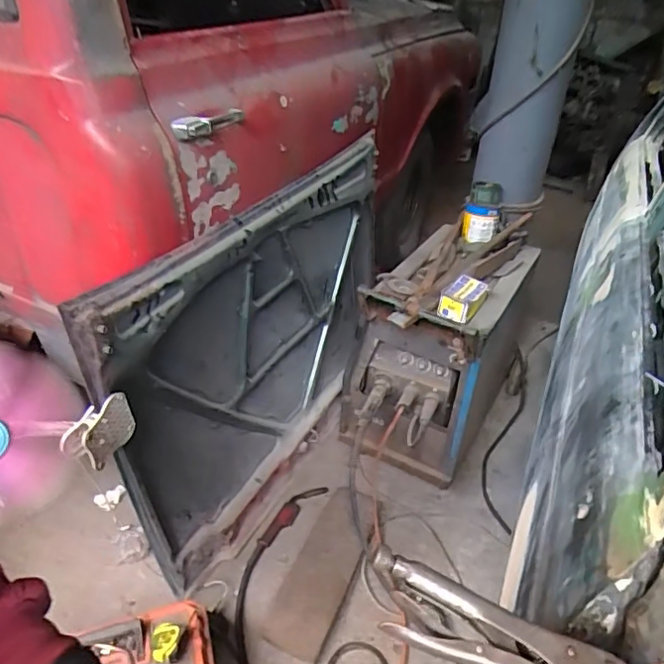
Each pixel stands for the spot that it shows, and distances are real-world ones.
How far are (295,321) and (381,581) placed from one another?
0.753 metres

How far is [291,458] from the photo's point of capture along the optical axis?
1755 millimetres

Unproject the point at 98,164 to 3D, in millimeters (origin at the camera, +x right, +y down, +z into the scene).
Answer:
(-416, -300, 995)

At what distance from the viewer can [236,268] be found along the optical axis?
4.361ft

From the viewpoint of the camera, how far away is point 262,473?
1637mm

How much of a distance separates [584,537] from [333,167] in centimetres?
132.2

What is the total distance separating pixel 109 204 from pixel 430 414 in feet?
3.222

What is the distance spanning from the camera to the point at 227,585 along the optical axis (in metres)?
1.463

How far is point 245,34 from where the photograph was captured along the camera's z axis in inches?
46.11

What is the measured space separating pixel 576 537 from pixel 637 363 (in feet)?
0.870

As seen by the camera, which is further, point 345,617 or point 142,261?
point 345,617

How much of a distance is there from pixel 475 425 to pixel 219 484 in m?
1.044

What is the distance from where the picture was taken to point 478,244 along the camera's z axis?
166.8 cm

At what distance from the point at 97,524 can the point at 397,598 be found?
146.6 cm

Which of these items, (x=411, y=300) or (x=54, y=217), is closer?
(x=54, y=217)

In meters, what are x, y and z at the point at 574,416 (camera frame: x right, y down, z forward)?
(0.314, 0.110, 0.723)

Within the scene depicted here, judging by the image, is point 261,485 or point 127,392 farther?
point 261,485

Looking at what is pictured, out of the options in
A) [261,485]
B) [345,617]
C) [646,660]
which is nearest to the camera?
[646,660]

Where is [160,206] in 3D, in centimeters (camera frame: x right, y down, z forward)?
(-33.1, -24.1, 107.3)

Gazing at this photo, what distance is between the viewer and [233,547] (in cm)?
153.1

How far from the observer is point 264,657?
4.378ft

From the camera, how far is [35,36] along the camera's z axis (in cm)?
93.6

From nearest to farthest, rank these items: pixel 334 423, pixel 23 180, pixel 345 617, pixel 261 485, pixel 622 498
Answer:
pixel 622 498 → pixel 23 180 → pixel 345 617 → pixel 261 485 → pixel 334 423
